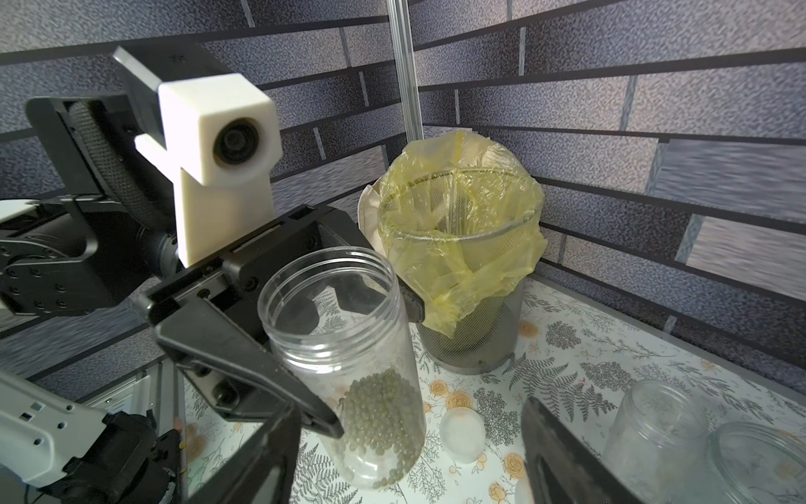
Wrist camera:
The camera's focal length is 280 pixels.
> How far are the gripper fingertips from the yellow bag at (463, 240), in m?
0.248 m in a straight line.
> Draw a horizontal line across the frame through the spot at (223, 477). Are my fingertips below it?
No.
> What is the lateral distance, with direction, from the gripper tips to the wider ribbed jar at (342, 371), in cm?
Looks like 2.6 cm to the left.
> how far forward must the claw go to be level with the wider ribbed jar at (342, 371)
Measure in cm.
That'd be 1.9 cm.
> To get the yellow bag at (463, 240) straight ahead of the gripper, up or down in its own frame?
Move the gripper down.
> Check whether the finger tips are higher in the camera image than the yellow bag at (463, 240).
No.
